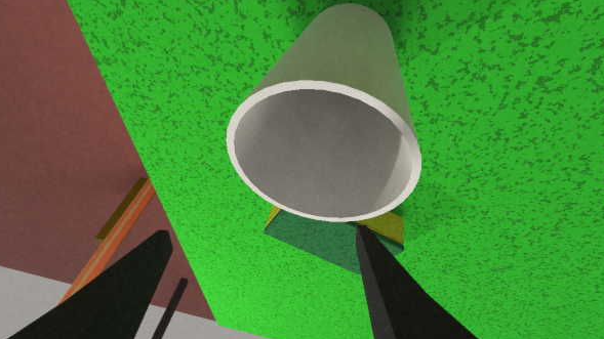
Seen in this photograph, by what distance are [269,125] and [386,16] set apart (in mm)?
86

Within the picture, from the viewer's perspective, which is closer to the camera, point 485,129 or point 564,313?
point 485,129

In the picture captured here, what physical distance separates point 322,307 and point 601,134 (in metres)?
0.41

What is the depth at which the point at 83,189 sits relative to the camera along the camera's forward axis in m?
2.35

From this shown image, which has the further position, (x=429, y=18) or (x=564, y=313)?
(x=564, y=313)

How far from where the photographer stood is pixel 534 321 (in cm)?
37.5

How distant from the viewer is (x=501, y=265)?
0.31 meters

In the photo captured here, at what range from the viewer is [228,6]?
17.9 cm

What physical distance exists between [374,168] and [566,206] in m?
0.19

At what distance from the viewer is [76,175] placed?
2.21 metres

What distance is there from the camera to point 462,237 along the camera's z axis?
0.29 metres

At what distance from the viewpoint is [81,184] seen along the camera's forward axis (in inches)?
90.39

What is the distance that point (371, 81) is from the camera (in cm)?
10.1

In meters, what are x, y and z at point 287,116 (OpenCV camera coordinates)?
(-0.008, -0.028, 0.165)

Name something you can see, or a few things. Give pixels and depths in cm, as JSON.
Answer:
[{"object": "cup", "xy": [329, 130], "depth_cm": 17.6}, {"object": "sponge", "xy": [334, 236], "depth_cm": 26.8}]

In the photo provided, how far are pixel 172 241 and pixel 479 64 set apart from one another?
2.85 meters

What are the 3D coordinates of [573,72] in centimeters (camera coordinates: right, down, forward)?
(14.3, -5.1, 16.5)

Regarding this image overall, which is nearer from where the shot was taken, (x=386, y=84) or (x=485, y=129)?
(x=386, y=84)
